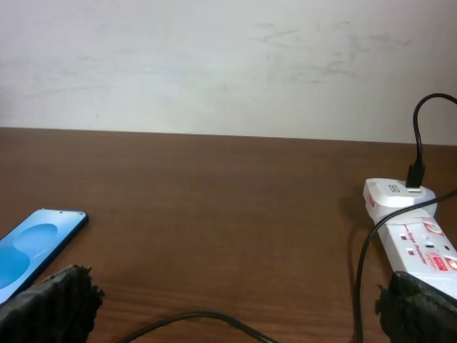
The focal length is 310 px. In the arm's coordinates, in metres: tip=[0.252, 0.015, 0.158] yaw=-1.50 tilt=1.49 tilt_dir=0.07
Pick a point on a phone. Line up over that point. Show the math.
Phone: pixel (3, 272)
Going straight down, the gripper lands: below the picture
Gap right in the picture ≈ -0.240 m
Gap up in the picture ≈ 0.152 m
Picture right, in the arm's axes = (cos(yaw), sin(yaw)) = (cos(-1.50), sin(-1.50)) = (0.071, -0.997)
Picture up, in the arm's axes = (-sin(yaw), cos(yaw)) = (0.997, 0.071)
Move = gap right × picture right + gap up × picture up = -0.240 × (0.071, -0.997) + 0.152 × (0.997, 0.071) = (0.135, 0.250) m
Goal = tip + move = (0.252, 0.015) + (0.135, 0.250) = (0.387, 0.265) m
Length of the move = √(0.135² + 0.250²) = 0.284 m
Already lined up (within 0.02 m)? 0.284 ≥ 0.02, so no
